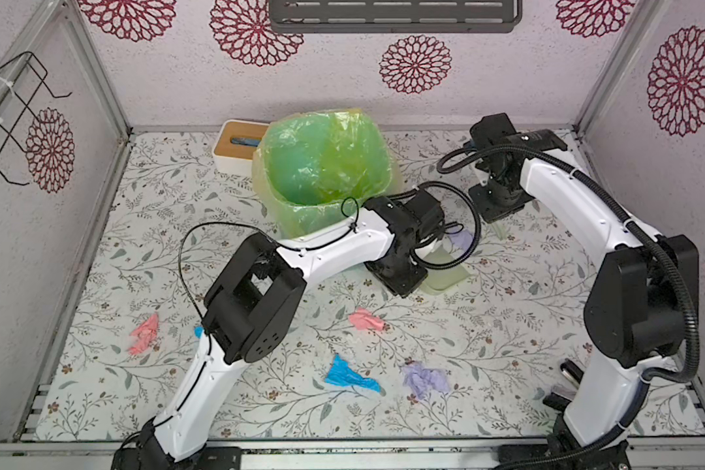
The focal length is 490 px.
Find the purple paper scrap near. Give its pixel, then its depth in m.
(422, 378), 0.837 m
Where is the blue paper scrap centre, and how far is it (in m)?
(339, 371), 0.861 m
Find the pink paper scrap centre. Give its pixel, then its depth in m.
(361, 318), 0.906 m
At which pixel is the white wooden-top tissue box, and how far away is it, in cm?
(235, 143), 114.0 cm
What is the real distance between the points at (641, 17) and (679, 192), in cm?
37.0
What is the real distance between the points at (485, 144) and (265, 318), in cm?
43.9
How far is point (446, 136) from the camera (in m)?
1.23
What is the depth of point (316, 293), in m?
0.95
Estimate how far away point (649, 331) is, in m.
0.51
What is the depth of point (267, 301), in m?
0.54
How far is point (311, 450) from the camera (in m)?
0.79
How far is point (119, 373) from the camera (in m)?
0.86
